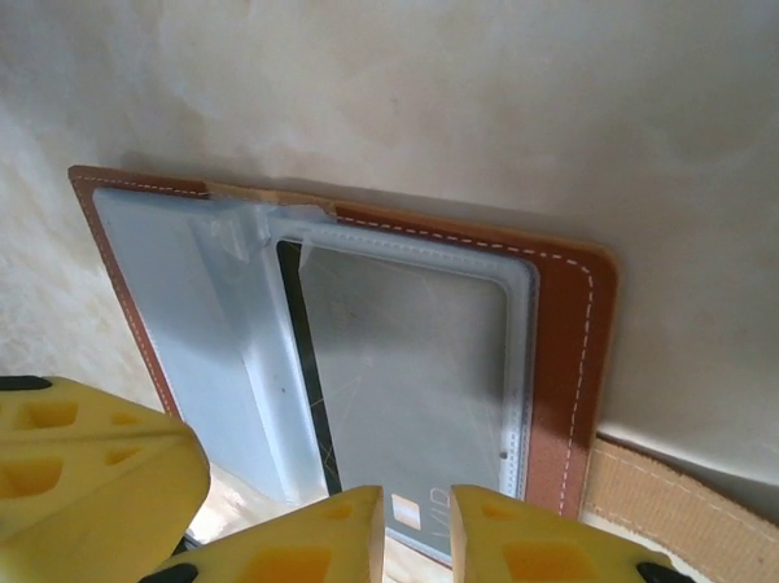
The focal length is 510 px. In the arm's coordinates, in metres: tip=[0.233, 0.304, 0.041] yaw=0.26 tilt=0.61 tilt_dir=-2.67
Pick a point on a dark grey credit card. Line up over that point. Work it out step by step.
Dark grey credit card: pixel (402, 375)
Where the gripper would land: (471, 441)
Error right in the picture ≈ -0.016 m
Error up in the picture ≈ 0.011 m
Picture right, in the arm's axes = (cos(yaw), sin(yaw)) = (cos(0.26), sin(0.26)) = (0.966, 0.257)
Picture up, in the arm's axes = (-sin(yaw), cos(yaw)) = (-0.257, 0.966)
Move = error right * picture right + error up * picture up = -0.016 * (0.966, 0.257) + 0.011 * (-0.257, 0.966) = (-0.018, 0.007) m
Goal = tip + move = (0.233, 0.304) + (-0.018, 0.007) = (0.215, 0.311) m
Length of the move = sqrt((-0.018)^2 + 0.007^2) = 0.019 m
Lined up before moving (within 0.02 m)? 0.019 < 0.02, so yes
